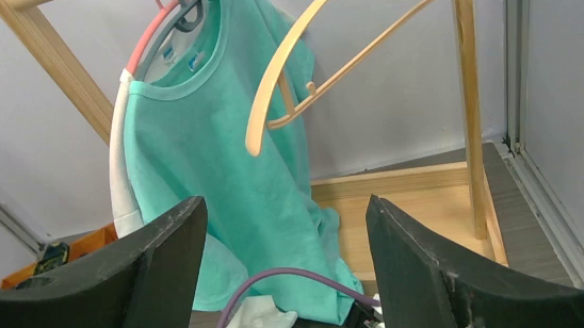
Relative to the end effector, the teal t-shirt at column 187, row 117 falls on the left.
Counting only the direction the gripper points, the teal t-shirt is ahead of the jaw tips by 25.3cm.
